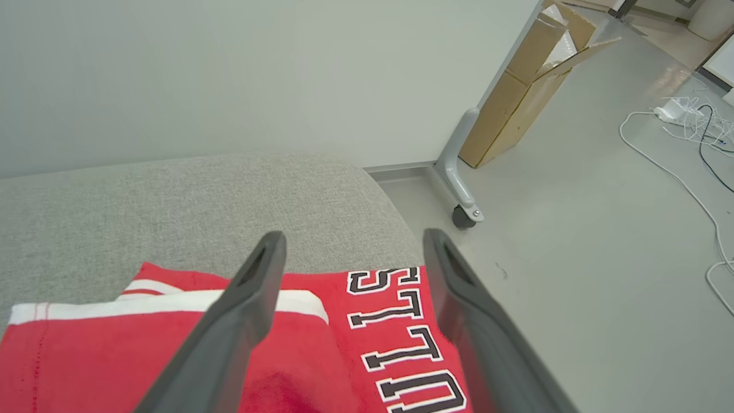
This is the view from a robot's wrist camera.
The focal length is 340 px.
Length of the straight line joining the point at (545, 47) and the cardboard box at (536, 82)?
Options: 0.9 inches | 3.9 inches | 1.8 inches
3.9 inches
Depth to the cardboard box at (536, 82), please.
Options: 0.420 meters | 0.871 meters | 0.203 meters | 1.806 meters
0.871 meters
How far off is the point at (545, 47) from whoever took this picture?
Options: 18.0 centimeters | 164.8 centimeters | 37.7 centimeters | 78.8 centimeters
78.8 centimeters
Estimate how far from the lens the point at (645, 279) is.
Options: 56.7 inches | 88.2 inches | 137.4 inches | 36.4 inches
36.4 inches
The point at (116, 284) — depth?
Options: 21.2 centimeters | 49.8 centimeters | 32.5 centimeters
21.2 centimeters
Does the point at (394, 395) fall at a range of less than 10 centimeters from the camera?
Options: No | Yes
No
